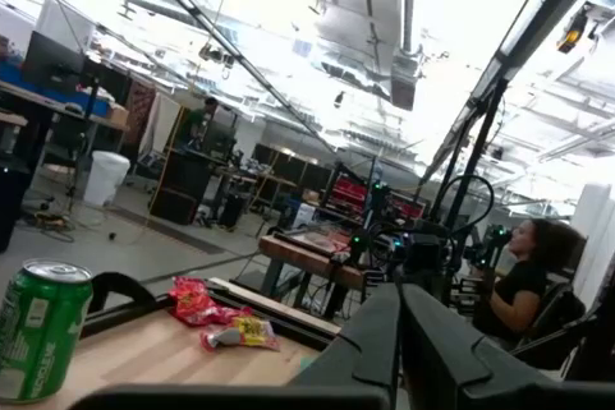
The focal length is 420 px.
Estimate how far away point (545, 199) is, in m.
5.12
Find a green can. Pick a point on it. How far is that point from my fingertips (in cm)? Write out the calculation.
Where the fingertips would meet: at (402, 306), depth ~ 11.0 cm
Green can: at (36, 332), depth ~ 36.0 cm
Forward = object depth - fingertip depth = 36.0 - 11.0 = 25.0 cm
Right of the fingertips ~ -29.9 cm
Down from the fingertips ~ 6.8 cm
Straight-line distance = sqrt(forward**2 + right**2 + down**2) = sqrt(25.0**2 + (-29.9)**2 + 6.8**2) = 39.6 cm
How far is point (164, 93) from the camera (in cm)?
535.9
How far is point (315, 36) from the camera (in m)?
5.00
